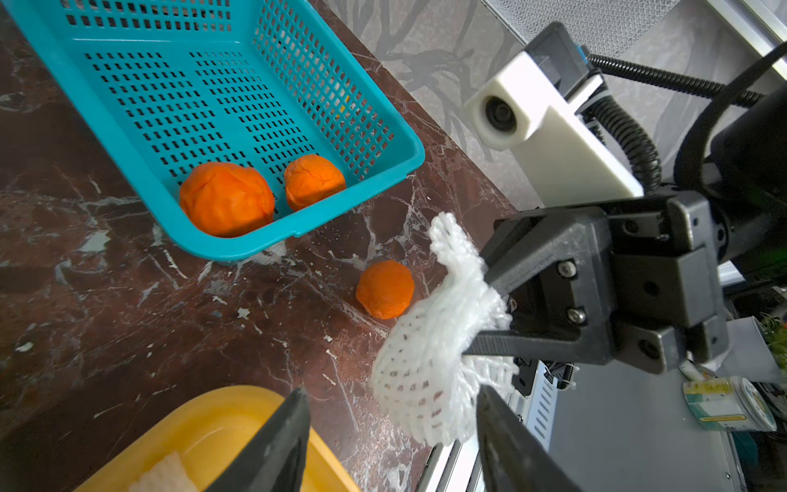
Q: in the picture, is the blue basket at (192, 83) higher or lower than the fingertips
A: higher
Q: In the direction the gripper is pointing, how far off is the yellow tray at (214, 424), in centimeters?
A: 5 centimeters
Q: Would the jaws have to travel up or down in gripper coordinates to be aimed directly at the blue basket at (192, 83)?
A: up
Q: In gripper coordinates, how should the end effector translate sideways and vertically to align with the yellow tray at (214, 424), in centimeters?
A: left 11 centimeters, then down 9 centimeters
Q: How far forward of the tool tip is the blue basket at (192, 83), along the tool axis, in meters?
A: 0.32 meters
